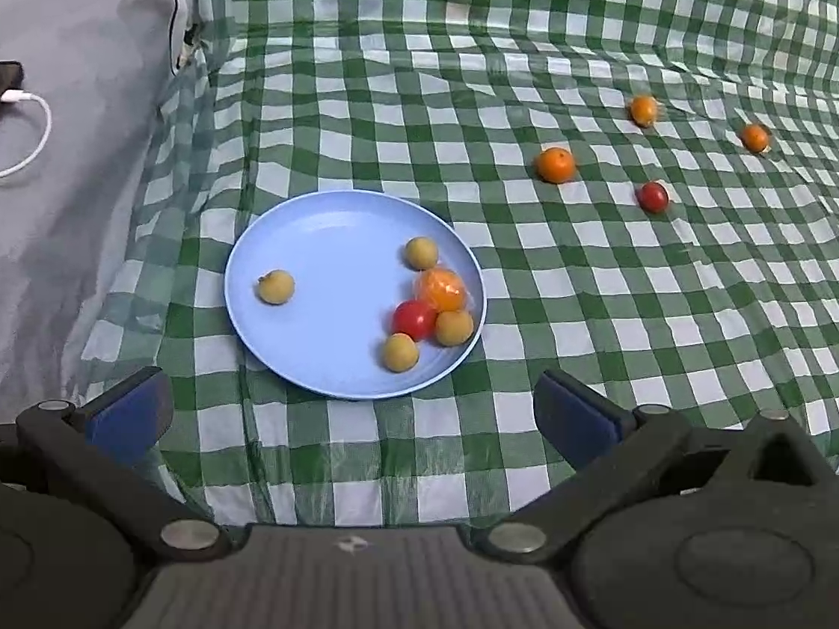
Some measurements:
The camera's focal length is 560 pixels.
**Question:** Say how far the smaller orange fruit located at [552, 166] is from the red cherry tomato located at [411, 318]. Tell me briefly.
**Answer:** Close to 25.0 centimetres.

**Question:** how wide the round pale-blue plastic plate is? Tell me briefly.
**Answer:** 19.7 centimetres, roughly.

